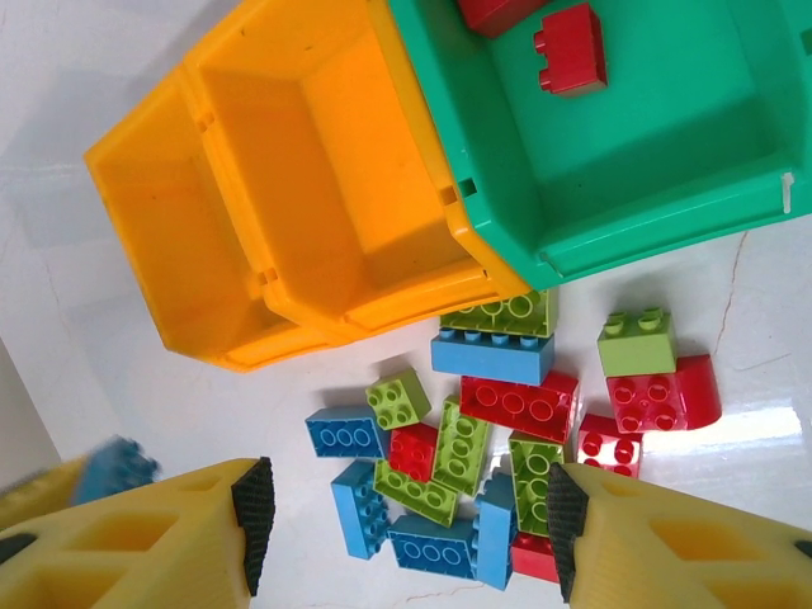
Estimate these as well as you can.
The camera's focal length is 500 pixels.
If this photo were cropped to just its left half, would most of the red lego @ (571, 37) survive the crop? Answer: no
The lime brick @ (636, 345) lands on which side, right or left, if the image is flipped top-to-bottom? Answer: right
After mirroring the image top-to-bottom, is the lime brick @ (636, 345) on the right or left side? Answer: right
